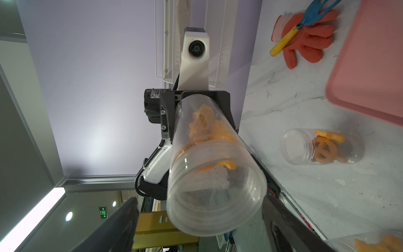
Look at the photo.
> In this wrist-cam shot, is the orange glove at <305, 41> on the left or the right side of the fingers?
Right
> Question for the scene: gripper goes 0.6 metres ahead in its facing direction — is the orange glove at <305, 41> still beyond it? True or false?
False
